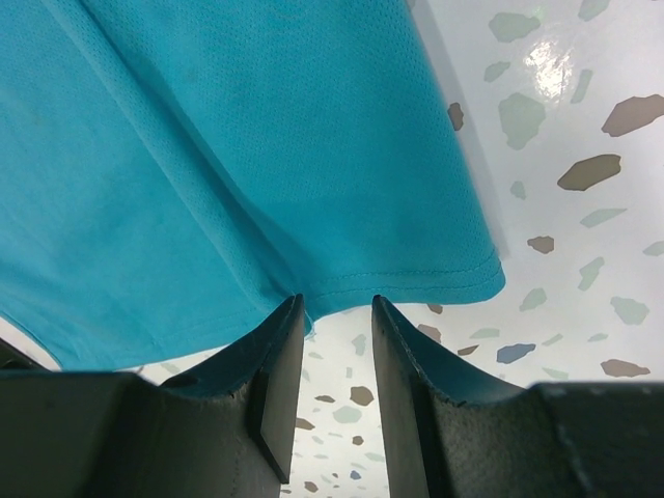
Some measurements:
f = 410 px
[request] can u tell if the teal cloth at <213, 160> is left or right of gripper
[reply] I'd say left.
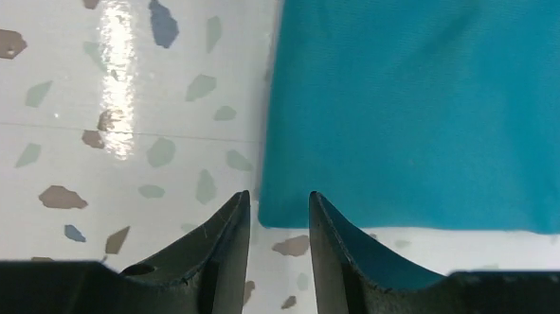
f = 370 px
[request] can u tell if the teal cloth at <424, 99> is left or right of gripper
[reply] I'd say right.
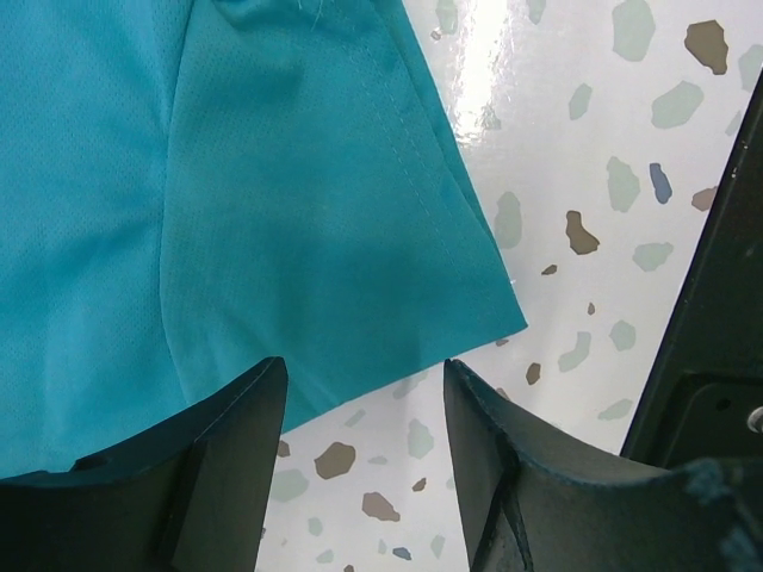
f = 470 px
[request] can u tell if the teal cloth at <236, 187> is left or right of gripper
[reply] I'd say left.
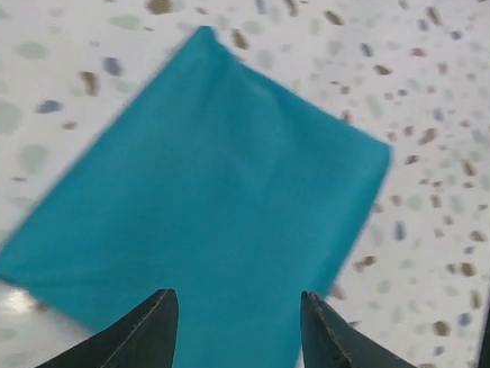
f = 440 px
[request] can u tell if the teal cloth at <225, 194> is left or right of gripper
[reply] I'd say left.
